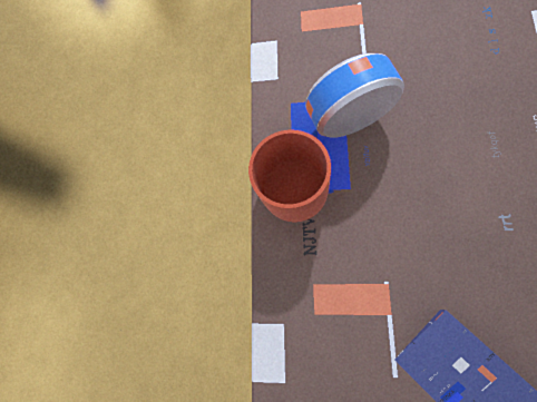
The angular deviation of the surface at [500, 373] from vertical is 75°.
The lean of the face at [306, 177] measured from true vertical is 90°.
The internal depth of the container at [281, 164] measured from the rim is 64 millimetres.
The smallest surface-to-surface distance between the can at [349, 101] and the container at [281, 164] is 17 millimetres.
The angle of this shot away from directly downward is 16°.
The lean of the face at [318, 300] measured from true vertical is 90°.
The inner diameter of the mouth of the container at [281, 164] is 63 millimetres.
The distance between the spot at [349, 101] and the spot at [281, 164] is 100 millimetres.
